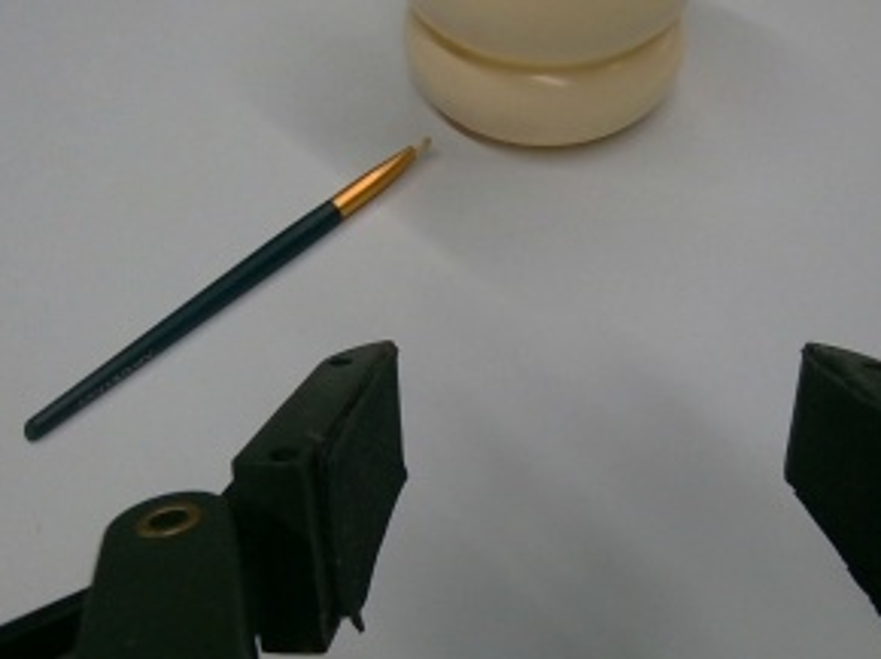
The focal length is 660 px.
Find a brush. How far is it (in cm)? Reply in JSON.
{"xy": [223, 299], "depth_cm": 20.3}
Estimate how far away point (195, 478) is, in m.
0.177
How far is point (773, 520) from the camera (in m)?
0.173
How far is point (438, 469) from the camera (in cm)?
17.9
